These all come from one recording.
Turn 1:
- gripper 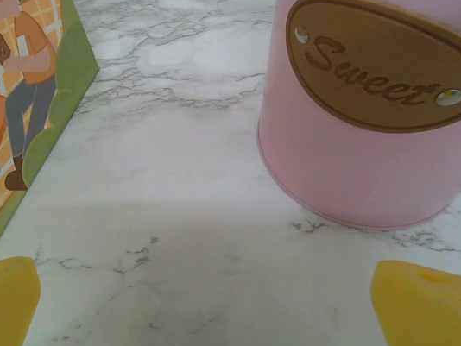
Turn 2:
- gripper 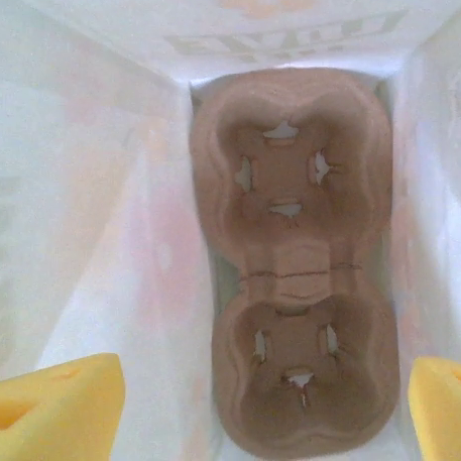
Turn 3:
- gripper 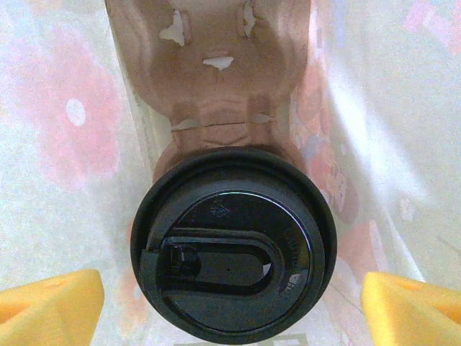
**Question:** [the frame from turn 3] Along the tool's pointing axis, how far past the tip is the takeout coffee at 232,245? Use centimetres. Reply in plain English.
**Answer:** The fingertips would come level with the takeout coffee at 232,245 after a forward move of 2.1 cm.

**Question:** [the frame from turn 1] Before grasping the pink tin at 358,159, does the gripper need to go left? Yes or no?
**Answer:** No.

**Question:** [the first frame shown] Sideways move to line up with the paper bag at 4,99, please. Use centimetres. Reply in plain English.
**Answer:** The lateral move that lines the hand up with the paper bag at 4,99 is 9.1 cm left.

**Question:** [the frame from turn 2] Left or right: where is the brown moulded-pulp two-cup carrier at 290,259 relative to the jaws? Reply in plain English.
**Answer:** To line up with the brown moulded-pulp two-cup carrier at 290,259, the gripper must shift right.

